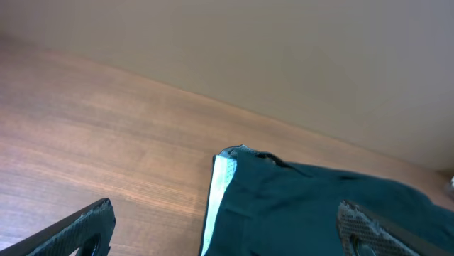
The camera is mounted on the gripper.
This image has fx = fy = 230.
Query: In gripper-forward terms, how far away is the black fabric seen at x=284, y=195 from the tips? No need to be exact.
Result: About 8 in along the axis.
Query: How far must I translate sideways so my jaws align with the black fabric seen at x=284, y=195? No need to be exact.
Result: Around 3 in to the right.
